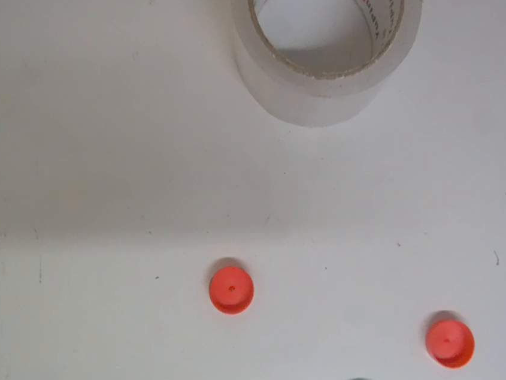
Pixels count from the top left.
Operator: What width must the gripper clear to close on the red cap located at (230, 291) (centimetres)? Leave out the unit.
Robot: 2.6
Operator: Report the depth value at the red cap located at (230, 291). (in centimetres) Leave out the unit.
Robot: 23.8
